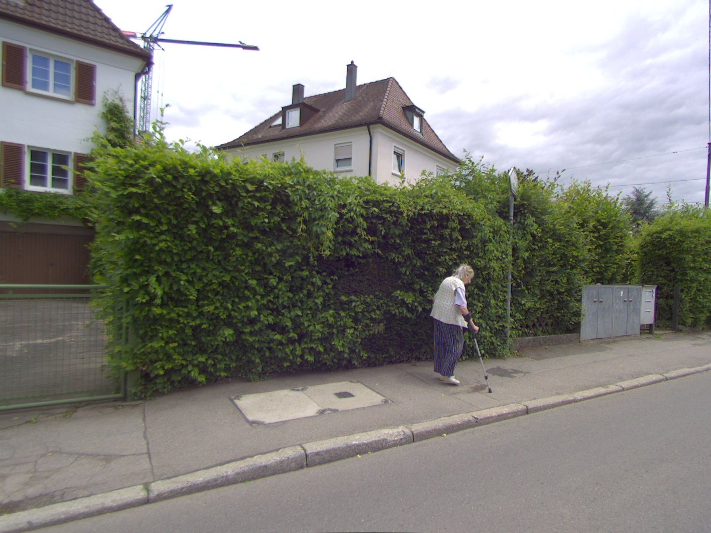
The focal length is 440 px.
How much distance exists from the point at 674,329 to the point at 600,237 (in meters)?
3.52

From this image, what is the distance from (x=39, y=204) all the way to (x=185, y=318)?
39.0 feet

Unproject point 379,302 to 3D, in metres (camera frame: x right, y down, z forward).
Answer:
(0.33, 0.48, 6.07)

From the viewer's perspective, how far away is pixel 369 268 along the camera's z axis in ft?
19.5

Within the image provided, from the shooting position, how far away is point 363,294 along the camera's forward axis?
5.93 metres

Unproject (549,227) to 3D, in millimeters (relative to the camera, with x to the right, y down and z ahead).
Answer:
(3647, -714, 8107)

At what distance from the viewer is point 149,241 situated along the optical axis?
4.62 m

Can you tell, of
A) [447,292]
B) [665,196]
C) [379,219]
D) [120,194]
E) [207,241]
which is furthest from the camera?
[665,196]

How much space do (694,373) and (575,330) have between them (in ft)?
7.10

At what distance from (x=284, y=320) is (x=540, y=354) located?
172 inches

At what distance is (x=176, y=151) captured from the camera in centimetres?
474

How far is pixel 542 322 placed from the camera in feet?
27.2

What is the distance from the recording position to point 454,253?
6609 millimetres

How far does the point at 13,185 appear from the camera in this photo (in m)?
13.6

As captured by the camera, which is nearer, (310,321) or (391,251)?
(310,321)

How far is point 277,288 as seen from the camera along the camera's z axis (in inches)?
212

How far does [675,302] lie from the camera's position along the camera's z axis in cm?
1081

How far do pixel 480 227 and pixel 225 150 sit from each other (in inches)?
153

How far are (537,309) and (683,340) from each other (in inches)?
152

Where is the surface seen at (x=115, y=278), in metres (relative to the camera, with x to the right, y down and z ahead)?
(-2.48, 0.12, 4.63)

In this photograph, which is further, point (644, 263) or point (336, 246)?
point (644, 263)

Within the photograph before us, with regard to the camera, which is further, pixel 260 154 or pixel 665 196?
pixel 665 196

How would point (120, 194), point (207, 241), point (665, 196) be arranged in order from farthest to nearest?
point (665, 196), point (207, 241), point (120, 194)
